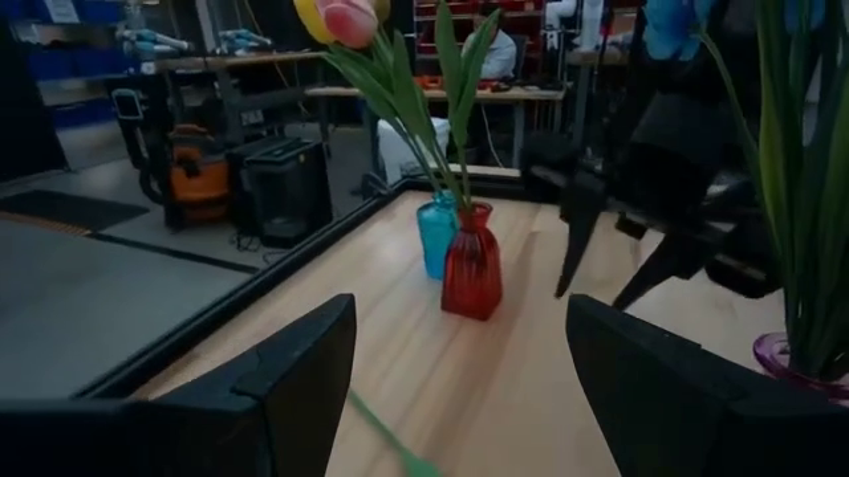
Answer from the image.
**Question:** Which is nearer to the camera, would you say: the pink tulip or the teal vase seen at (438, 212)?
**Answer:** The closer one is the pink tulip.

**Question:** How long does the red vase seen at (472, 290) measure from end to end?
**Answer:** I make the red vase seen at (472, 290) about 11 cm.

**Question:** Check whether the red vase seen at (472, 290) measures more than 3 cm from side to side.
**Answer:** Yes

